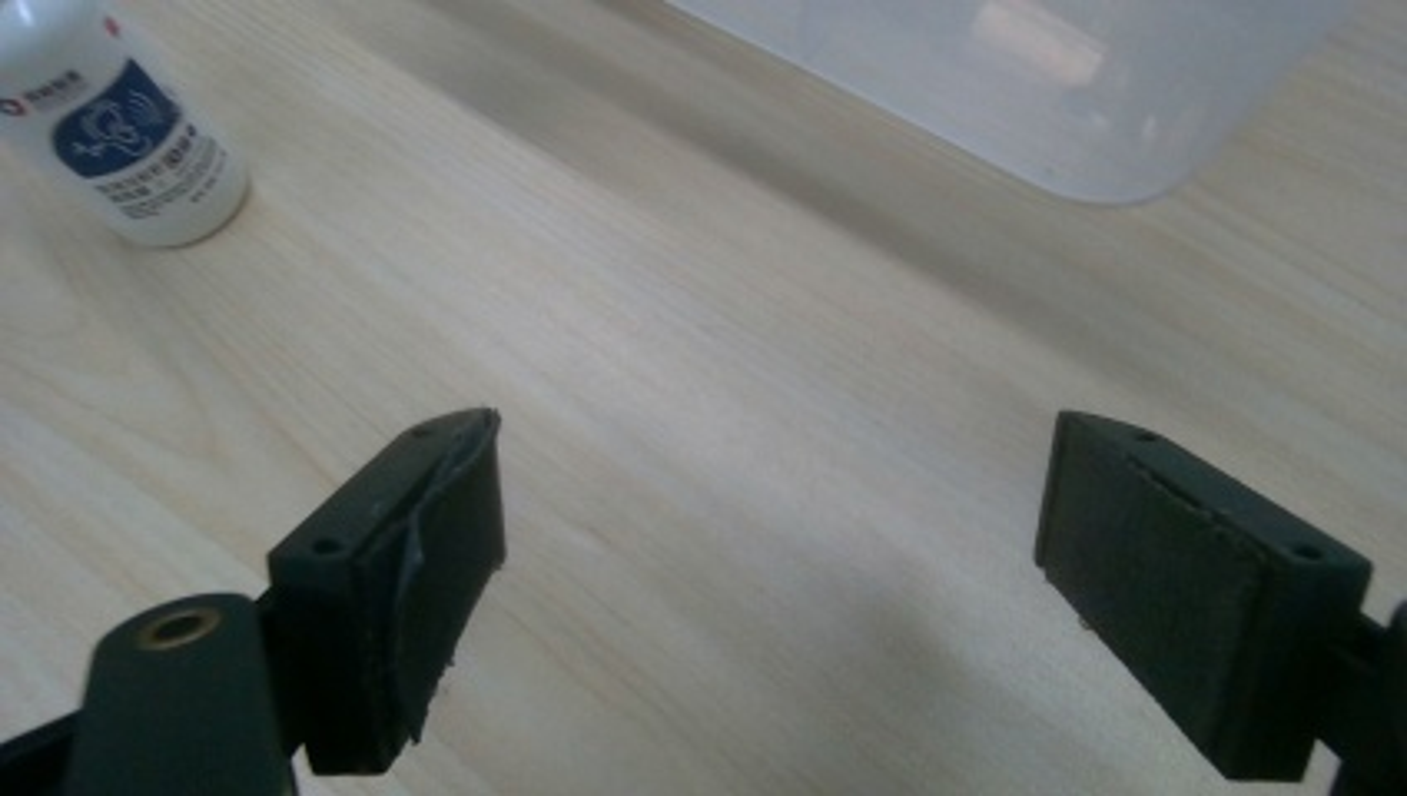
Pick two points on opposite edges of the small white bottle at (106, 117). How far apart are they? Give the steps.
True span ≈ 2.8 cm
Edges: (46, 169), (157, 74)
Span in pixels = sqrt((157 - 46)^2 + (169 - 74)^2) = 146 px
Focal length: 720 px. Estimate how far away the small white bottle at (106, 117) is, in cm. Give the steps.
Depth = focal length * true span / span in pixels = 720 * 2.8 / 146 = 13.8 cm
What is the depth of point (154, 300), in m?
0.155
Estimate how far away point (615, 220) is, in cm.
16.2
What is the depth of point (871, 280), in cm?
15.7
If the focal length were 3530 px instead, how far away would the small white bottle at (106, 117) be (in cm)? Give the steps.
Depth = focal length * true span / span in pixels = 3530 * 2.8 / 146 = 67.7 cm
